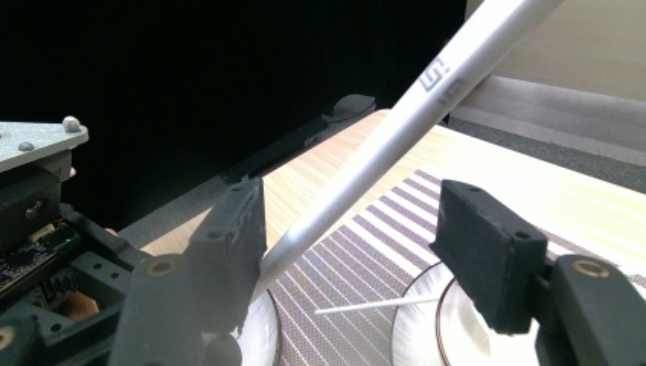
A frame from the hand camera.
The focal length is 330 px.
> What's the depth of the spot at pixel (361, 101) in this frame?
181.8 cm
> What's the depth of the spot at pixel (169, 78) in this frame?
120.0 cm
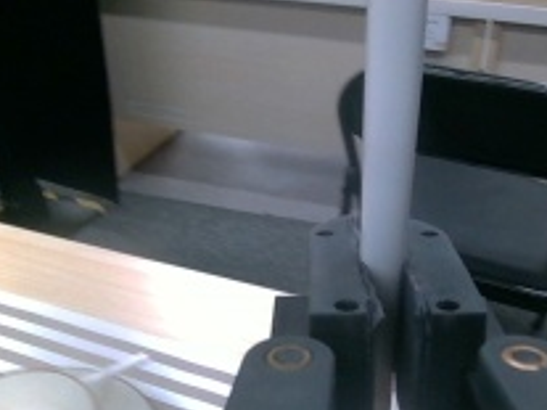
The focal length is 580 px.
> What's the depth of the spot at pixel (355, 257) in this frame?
9.2 cm
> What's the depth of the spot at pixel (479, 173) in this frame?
120.9 cm
